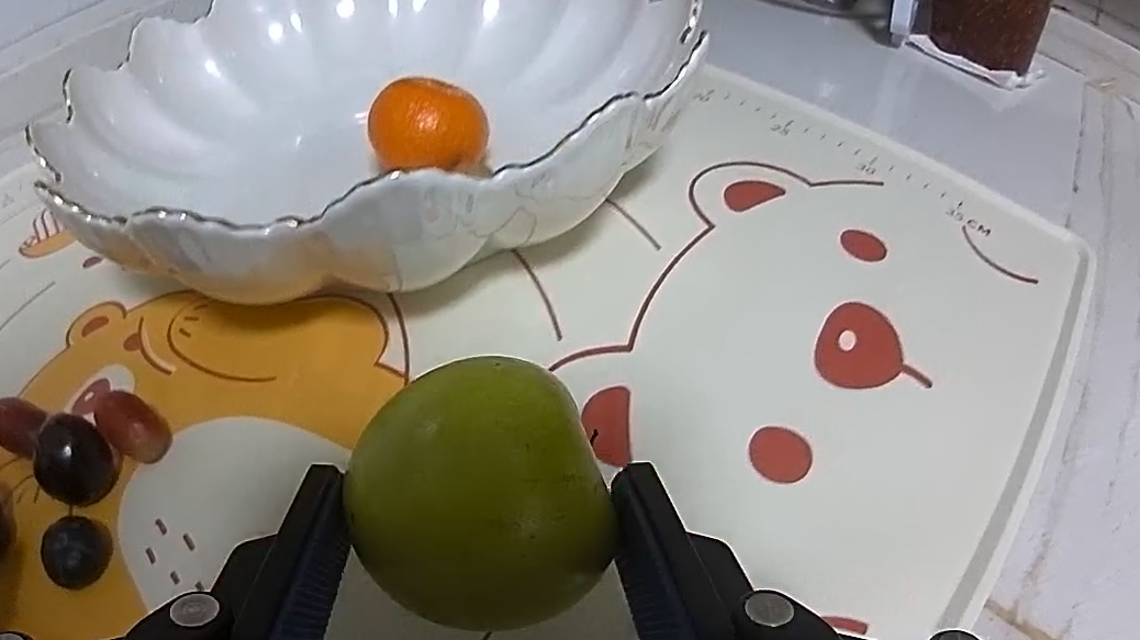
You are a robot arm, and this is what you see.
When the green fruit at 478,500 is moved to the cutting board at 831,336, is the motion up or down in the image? up
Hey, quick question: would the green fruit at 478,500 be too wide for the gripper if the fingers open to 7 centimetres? no
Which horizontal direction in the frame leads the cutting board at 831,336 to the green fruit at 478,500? left
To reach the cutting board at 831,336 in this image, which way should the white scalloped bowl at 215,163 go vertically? down
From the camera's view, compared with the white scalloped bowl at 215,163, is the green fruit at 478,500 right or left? right
